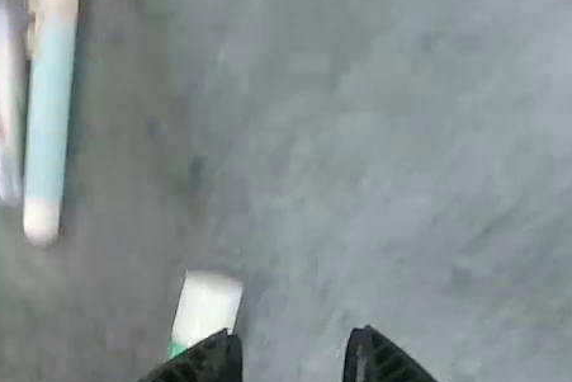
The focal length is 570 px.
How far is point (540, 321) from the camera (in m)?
0.191
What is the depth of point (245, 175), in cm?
18.9
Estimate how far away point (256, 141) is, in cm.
18.6
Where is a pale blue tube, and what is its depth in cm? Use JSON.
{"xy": [53, 53], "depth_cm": 16.8}
